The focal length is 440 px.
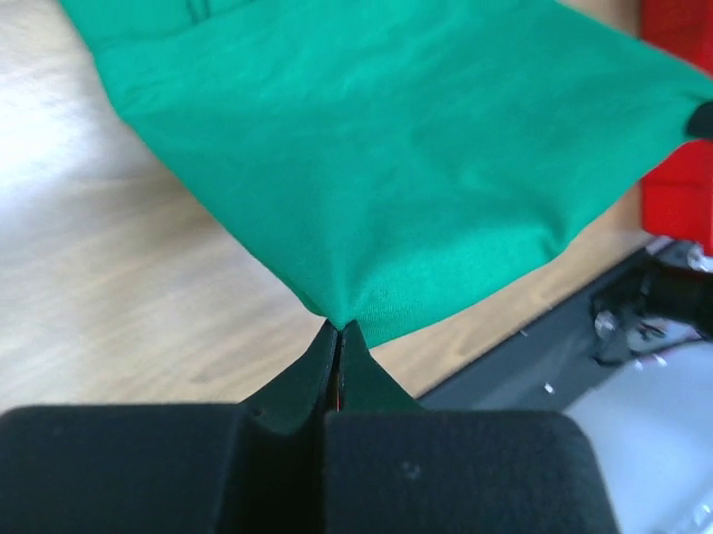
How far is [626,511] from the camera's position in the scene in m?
0.592

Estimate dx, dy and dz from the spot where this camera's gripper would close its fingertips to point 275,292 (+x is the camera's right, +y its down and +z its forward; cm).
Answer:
(-4.9, -0.6, 14.2)

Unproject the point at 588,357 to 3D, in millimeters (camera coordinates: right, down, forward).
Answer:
(253, 94, 477)

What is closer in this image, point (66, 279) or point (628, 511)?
point (66, 279)

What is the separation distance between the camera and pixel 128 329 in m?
0.251

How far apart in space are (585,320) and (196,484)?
50.0 cm

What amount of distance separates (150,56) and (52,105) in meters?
0.054

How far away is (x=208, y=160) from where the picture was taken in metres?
0.217

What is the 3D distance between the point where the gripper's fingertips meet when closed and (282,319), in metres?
0.155

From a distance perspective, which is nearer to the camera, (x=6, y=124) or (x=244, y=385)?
(x=6, y=124)

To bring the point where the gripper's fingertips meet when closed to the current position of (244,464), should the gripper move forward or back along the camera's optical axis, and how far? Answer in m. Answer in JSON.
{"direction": "back", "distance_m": 0.112}

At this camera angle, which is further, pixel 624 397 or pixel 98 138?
pixel 624 397

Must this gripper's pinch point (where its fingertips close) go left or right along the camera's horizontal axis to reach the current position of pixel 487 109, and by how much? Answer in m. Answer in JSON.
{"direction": "right", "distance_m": 0.082}

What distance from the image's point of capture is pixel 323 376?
0.093 m

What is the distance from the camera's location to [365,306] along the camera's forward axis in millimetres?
143

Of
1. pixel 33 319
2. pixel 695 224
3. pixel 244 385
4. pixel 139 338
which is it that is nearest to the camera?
pixel 33 319

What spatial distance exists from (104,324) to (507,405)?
35.7cm

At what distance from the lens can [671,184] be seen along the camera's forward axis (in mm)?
433

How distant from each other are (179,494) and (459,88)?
278 mm

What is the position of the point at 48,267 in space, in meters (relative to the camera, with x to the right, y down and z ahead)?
(-0.163, -0.003, 0.226)

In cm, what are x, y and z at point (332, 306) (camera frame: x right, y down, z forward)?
(-0.8, 1.1, 13.7)

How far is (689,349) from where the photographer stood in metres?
0.586

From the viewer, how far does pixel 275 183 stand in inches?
8.64

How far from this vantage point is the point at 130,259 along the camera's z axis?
9.62 inches

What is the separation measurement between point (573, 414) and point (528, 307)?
6.41 inches

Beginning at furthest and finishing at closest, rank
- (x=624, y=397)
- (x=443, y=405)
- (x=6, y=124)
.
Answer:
1. (x=624, y=397)
2. (x=443, y=405)
3. (x=6, y=124)

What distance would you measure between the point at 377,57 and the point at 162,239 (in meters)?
0.166
